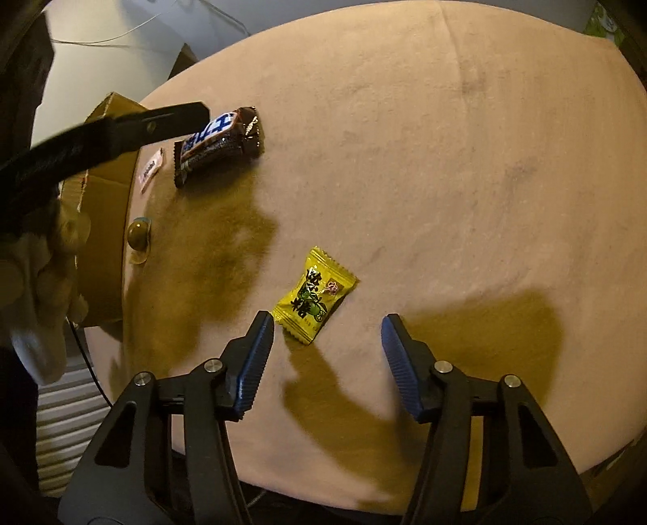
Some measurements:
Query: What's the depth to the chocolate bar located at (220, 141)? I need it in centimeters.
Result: It's 14.4 cm away.
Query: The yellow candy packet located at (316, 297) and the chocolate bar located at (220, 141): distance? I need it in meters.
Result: 0.118 m
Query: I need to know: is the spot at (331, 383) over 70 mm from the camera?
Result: Yes.
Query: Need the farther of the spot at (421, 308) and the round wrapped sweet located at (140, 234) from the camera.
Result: That's the round wrapped sweet located at (140, 234).
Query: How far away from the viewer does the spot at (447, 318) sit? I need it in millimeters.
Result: The spot at (447, 318) sits about 111 mm away.
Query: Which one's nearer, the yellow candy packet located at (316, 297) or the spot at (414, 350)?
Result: It's the spot at (414, 350).
